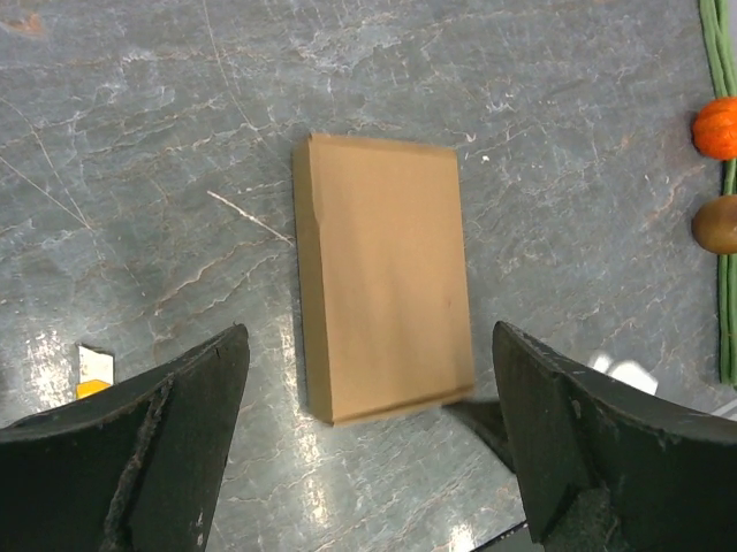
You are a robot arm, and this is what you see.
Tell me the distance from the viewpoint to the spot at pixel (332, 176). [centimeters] ~31.5 centimeters
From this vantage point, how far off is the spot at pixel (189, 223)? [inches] ~11.7 inches
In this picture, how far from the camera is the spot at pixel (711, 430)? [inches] ~2.5 inches
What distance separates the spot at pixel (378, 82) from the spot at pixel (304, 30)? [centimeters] ~7.0 centimeters
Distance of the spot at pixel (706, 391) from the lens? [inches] ~23.7 inches
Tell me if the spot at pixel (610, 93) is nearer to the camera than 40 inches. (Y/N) Y
